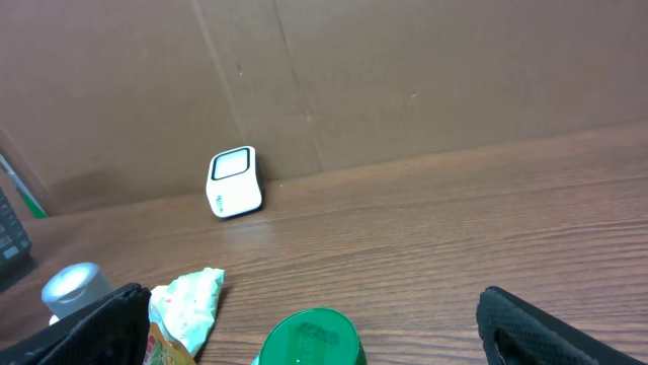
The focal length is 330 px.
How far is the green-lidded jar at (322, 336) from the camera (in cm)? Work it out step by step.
True size ≈ 6.0 cm
Edge pixels: (268, 336), (357, 336)
Size in pixels = 357 − 268 = 89 px
Depth = focal length × true size / size in pixels = 330 × 6.0 / 89 = 22.2 cm
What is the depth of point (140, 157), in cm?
74.5
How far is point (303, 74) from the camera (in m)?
0.583
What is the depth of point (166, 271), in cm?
48.3
